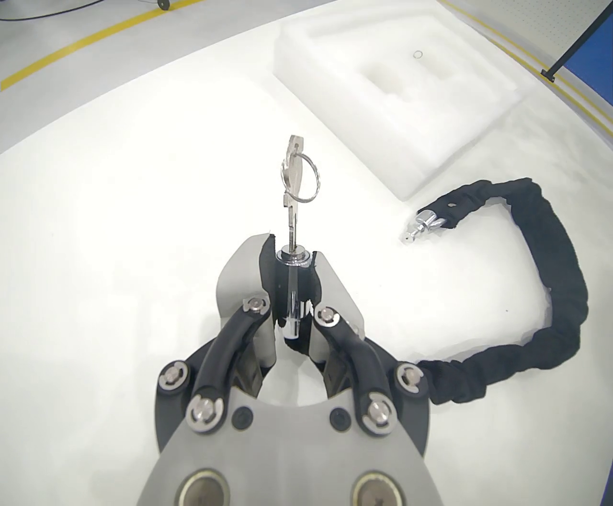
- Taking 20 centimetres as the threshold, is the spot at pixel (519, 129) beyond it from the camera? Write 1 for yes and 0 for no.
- 1
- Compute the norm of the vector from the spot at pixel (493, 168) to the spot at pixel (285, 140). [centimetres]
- About 25.4 centimetres.
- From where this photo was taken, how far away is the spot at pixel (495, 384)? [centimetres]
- 16.9 centimetres or so.
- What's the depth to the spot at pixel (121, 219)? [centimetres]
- About 16.8 centimetres from the camera.
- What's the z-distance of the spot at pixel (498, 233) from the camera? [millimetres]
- 224 millimetres, roughly.
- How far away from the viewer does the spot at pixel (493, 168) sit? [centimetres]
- 26.4 centimetres.
